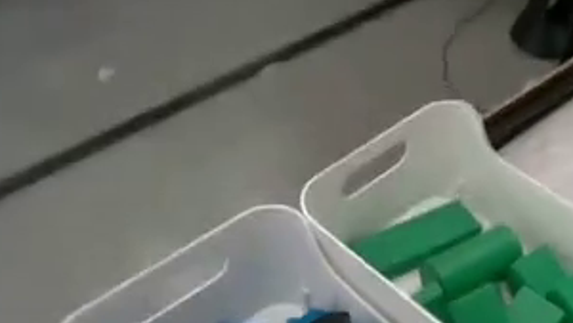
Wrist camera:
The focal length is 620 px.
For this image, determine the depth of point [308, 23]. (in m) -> 2.243 m from the camera.
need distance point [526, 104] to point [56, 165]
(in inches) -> I get 60.9 in.
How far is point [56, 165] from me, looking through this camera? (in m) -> Approximately 1.822 m.
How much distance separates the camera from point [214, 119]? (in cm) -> Around 190.2 cm.
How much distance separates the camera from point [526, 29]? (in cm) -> It's about 198.1 cm away.
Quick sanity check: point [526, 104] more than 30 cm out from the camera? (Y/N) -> Y
